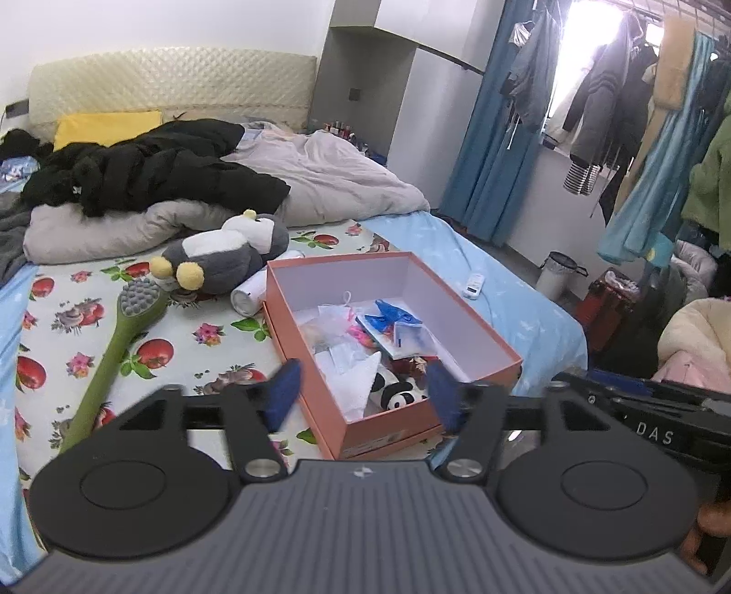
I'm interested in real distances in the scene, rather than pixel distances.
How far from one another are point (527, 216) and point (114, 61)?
116.52 inches

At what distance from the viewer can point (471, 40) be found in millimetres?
1852

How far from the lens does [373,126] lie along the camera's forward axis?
86.05 inches

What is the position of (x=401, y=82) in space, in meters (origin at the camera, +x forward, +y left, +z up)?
(1.899, -0.233, 1.318)

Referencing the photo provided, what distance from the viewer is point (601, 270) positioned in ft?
6.46

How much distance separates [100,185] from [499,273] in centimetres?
114.0

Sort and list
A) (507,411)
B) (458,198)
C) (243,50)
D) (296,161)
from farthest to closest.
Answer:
1. (458,198)
2. (243,50)
3. (296,161)
4. (507,411)

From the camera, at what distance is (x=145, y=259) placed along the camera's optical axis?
676mm

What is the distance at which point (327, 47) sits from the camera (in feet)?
6.07

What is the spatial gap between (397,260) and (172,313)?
1.523 ft

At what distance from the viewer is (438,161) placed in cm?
244.0

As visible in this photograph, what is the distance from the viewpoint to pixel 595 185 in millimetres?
1852

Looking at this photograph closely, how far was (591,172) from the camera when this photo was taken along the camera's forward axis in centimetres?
159.8

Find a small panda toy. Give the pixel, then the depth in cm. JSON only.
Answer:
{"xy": [397, 395], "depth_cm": 47.0}

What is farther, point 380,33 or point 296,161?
point 380,33

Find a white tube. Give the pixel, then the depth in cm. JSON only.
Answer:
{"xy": [249, 294], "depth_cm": 59.5}

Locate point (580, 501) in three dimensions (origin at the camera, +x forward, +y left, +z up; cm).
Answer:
(4.2, -3.8, -3.8)

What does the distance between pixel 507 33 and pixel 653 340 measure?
2259 millimetres

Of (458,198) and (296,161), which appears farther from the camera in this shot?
(458,198)

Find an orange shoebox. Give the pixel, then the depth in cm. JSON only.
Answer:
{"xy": [484, 336], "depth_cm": 55.2}

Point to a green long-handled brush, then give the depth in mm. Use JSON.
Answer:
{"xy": [119, 338], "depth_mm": 462}

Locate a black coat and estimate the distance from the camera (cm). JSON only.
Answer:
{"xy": [146, 173], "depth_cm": 70.8}
